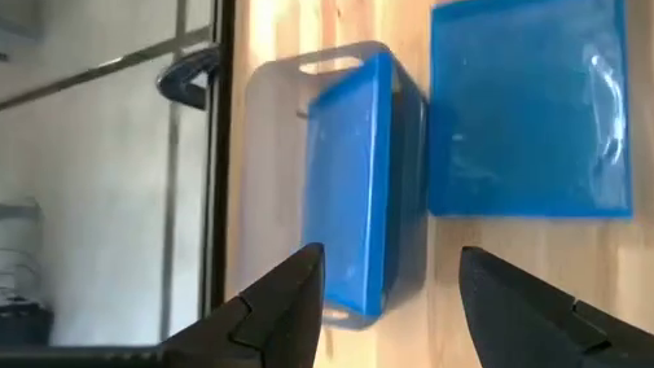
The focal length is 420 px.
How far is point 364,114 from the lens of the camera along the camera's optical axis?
0.278 m

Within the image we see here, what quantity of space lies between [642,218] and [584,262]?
47 millimetres

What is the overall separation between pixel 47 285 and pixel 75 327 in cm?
34.4

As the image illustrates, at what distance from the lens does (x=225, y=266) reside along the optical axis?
47.6 cm

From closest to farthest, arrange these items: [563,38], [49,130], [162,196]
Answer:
[563,38]
[162,196]
[49,130]

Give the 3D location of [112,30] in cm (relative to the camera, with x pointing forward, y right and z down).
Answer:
(222.3, -108.0, -77.5)

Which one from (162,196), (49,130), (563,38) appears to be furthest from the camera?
(49,130)

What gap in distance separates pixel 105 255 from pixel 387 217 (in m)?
2.054

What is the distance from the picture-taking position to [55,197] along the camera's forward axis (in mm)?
2323

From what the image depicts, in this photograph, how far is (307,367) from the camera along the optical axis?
8.5 cm

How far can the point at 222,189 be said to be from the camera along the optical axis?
0.489 metres

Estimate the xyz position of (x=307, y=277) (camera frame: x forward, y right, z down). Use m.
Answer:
(0.083, -0.004, 0.019)

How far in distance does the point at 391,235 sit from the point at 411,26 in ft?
0.724

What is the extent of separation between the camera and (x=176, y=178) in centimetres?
180.3

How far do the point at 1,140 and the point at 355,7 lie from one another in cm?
311.8

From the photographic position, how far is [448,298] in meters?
0.329

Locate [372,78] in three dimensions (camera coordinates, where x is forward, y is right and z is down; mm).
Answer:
(276, 30, -69)

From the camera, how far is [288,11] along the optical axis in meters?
0.486

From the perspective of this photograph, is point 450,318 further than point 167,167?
No

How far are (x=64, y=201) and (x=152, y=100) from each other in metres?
0.786

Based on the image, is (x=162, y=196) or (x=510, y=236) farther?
(x=162, y=196)

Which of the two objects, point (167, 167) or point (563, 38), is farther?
point (167, 167)

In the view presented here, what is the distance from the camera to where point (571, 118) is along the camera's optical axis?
0.294 m
